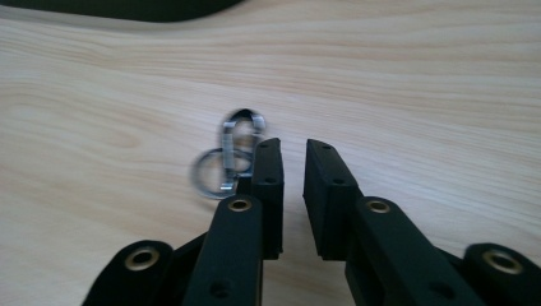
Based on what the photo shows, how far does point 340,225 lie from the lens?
0.08 metres

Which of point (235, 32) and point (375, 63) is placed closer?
point (375, 63)

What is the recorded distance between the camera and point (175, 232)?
12.4 centimetres

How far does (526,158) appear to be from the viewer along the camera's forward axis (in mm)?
120

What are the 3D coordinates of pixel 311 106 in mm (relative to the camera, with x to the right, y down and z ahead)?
(23, -25, 147)

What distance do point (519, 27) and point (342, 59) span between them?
0.331 feet

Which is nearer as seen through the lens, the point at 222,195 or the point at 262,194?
the point at 262,194

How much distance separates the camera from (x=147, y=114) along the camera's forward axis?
0.16 meters

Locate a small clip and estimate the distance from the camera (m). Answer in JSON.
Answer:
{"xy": [232, 156], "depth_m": 0.138}

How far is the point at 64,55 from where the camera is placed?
195mm

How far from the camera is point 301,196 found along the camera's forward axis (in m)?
0.12

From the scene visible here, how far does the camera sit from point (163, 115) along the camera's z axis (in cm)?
15.7

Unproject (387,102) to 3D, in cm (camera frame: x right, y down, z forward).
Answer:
(6.1, -2.7, 14.3)

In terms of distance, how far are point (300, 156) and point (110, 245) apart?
9.6 centimetres

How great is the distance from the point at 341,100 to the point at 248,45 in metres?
0.07

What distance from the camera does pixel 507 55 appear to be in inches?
5.83

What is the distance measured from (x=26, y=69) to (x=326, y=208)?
231mm
